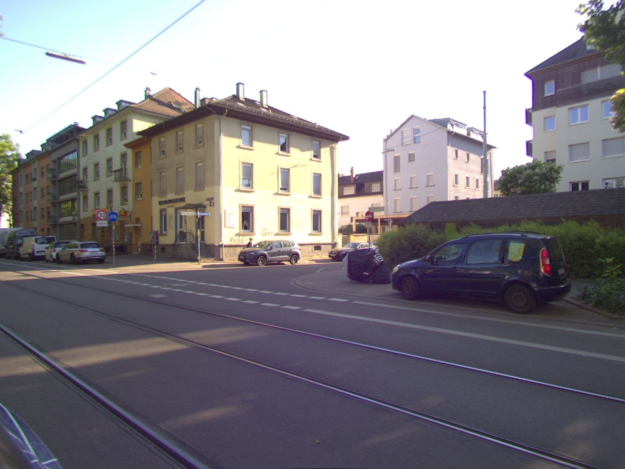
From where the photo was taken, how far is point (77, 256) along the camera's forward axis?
84.8 ft

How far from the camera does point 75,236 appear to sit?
153 ft

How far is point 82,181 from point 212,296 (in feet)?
143

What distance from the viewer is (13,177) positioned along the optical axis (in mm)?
69900

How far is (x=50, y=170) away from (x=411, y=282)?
60.0 m

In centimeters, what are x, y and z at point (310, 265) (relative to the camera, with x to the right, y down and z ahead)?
(-12, 190, 2429)

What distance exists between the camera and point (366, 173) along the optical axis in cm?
6149

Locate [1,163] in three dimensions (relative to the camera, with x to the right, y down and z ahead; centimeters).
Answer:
(-5221, -1152, 6755)

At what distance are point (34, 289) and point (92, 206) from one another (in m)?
35.2

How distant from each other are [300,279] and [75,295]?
7.99 m

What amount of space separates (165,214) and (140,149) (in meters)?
8.29

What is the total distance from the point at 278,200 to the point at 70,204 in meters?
33.9

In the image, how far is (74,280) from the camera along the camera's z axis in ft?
52.0

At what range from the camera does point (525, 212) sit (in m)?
13.9

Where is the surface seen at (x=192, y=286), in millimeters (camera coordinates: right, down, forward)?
(-4058, 1710, 13363)

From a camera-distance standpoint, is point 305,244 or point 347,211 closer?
point 305,244

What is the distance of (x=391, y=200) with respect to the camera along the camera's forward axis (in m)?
51.0

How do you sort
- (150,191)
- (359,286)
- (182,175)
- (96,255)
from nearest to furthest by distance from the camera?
1. (359,286)
2. (96,255)
3. (182,175)
4. (150,191)

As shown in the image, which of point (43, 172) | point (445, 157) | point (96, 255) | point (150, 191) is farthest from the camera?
point (43, 172)

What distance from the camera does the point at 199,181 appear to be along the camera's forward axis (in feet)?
90.6

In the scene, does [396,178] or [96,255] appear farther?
[396,178]

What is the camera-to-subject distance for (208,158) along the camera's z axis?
87.2 feet

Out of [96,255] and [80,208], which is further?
[80,208]
